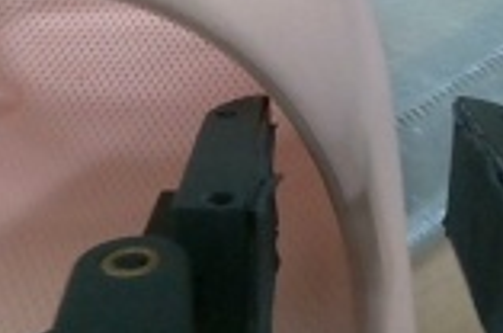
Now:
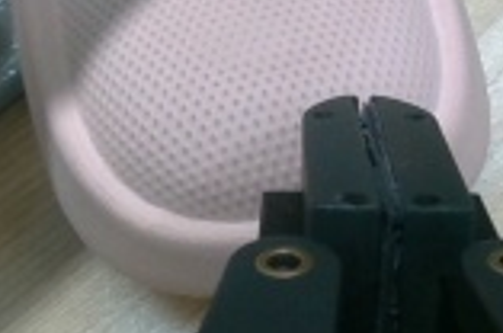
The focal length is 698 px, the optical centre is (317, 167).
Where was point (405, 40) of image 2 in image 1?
out of view
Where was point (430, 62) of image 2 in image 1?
out of view
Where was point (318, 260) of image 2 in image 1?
on the gripper
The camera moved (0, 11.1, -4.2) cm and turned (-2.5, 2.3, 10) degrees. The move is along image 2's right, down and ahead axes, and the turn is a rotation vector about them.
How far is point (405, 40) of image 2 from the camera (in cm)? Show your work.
Same point in image 1: out of view, so can't triangulate
Estimated depth ≈ 11.9 cm
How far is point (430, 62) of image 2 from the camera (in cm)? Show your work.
Same point in image 1: out of view, so can't triangulate
Estimated depth ≈ 11.9 cm
